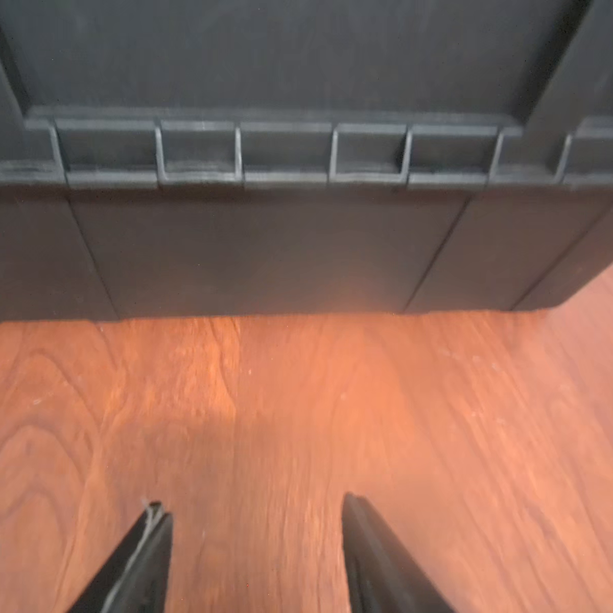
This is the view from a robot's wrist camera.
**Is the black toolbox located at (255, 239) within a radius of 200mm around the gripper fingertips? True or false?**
True

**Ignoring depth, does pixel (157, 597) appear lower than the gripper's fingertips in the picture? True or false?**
True

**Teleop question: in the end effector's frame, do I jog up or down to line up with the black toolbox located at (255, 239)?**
Up

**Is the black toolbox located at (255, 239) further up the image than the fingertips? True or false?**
True

